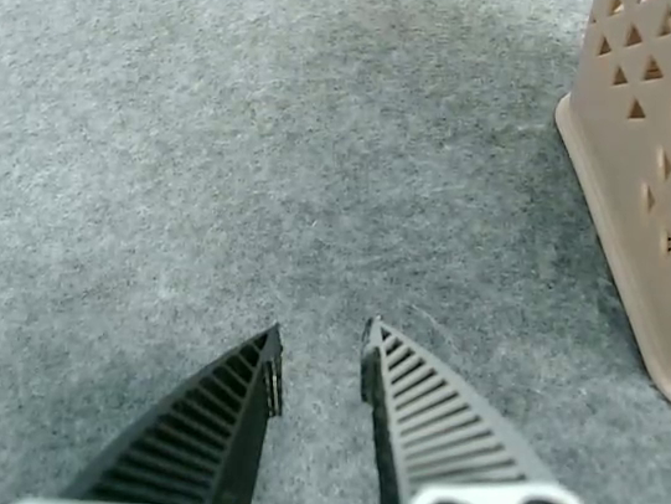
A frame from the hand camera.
> When you look at this picture and think about how far things are from the camera, which would you say is nearer, the surface at [308, 75] or the surface at [532, 497]?
The surface at [532, 497].
> What's the camera's distance to the surface at [24, 176]?
About 26.4 cm.
> If I'm looking through this camera, how far away is the surface at [263, 72]?
About 28.0 cm.
